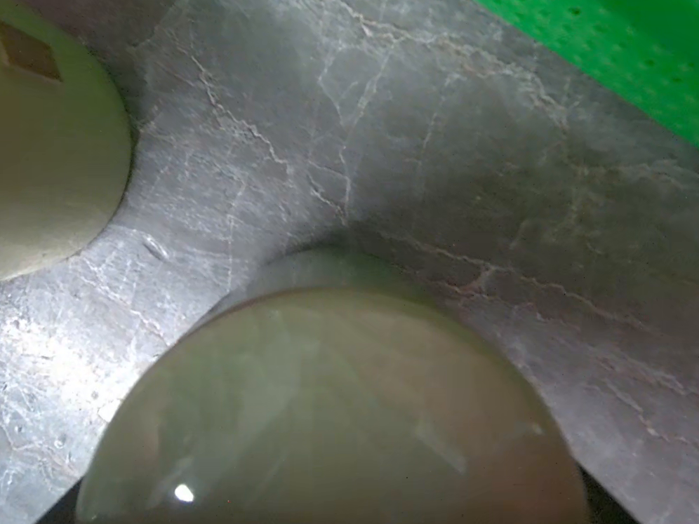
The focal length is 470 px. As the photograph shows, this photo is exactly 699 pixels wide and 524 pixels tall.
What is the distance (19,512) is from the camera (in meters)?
0.166

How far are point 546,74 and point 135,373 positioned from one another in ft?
0.557

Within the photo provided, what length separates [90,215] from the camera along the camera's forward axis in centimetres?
13.9

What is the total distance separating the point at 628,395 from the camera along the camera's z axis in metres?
0.172

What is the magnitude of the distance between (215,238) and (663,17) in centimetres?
13.2

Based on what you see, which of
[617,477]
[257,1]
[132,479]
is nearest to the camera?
[132,479]

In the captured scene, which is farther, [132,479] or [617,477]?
[617,477]

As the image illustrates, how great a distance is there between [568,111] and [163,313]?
152mm

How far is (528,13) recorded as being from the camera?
130 millimetres

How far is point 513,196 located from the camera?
0.163m

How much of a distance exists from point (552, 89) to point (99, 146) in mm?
146

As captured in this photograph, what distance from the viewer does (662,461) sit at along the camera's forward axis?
0.175m

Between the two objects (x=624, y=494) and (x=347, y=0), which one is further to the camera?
(x=624, y=494)

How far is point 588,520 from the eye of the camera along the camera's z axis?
78 mm

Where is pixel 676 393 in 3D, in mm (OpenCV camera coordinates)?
(112, 41, 173)

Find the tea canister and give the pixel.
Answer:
[318,423]

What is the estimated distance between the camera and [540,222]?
0.540 ft

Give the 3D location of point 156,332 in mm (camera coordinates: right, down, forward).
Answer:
(-67, 22, 162)
